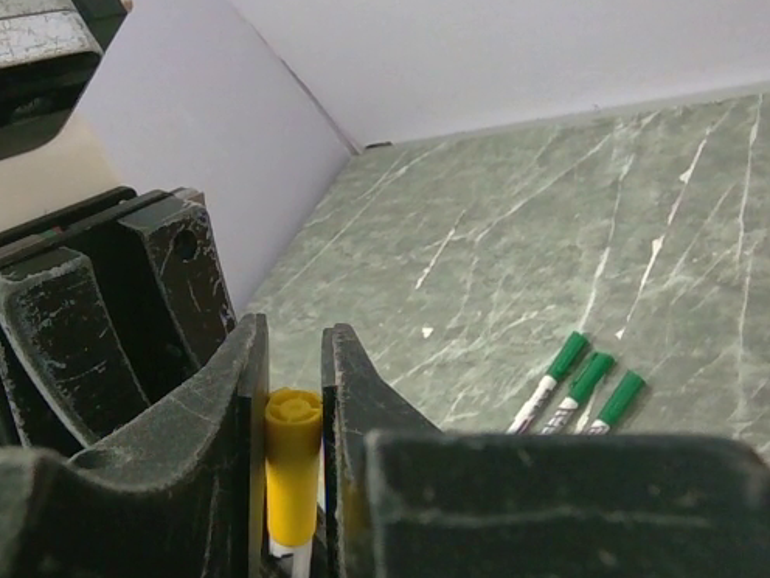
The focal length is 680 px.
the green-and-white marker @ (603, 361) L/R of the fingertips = right
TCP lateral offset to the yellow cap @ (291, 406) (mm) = left 1
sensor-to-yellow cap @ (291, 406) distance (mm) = 123
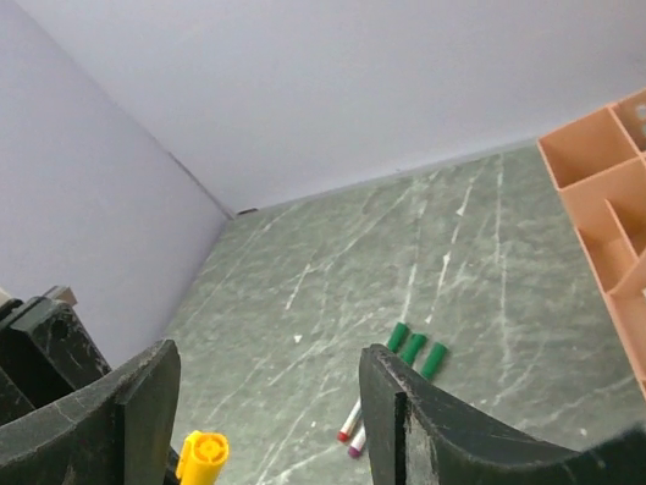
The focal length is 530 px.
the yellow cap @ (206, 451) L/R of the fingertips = left
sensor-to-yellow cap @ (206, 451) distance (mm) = 173
